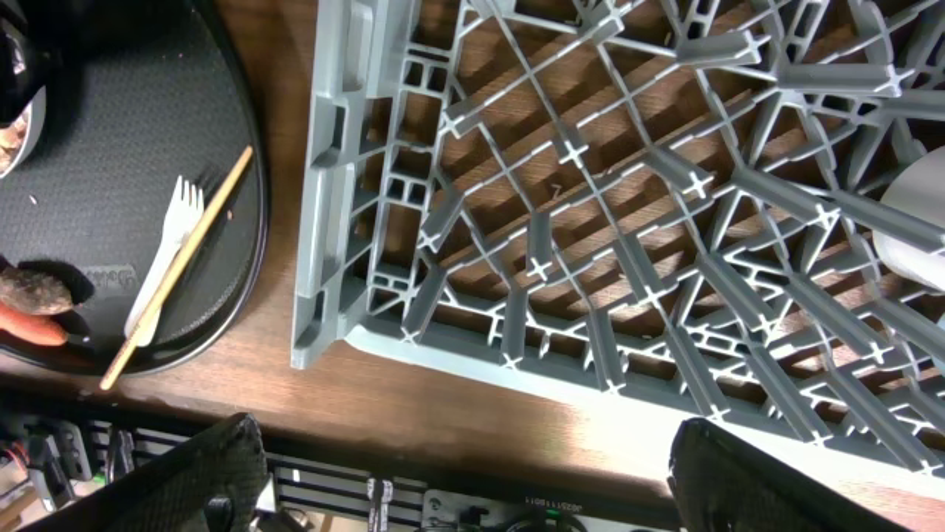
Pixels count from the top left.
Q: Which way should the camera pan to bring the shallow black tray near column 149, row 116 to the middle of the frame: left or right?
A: left
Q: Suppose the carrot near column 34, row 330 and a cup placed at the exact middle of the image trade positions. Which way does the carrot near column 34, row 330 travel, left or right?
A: right
